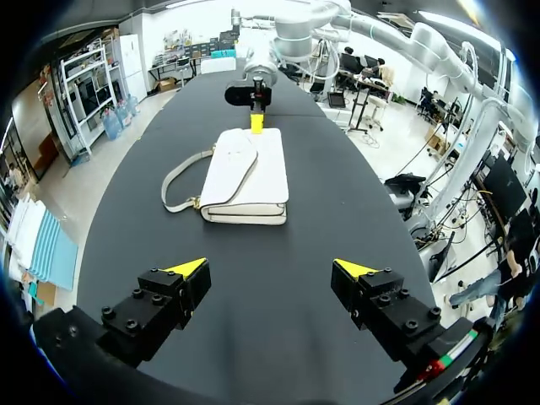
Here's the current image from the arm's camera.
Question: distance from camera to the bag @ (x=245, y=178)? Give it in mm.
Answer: 273 millimeters

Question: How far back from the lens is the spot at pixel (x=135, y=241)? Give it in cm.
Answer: 25.1 centimeters

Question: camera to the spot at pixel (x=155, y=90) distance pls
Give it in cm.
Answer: 366.7 centimeters

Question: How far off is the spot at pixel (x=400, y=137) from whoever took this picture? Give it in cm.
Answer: 232.5 centimeters

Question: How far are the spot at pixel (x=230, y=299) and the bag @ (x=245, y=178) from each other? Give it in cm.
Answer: 18.1 centimeters

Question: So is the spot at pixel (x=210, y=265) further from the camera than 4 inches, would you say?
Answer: Yes

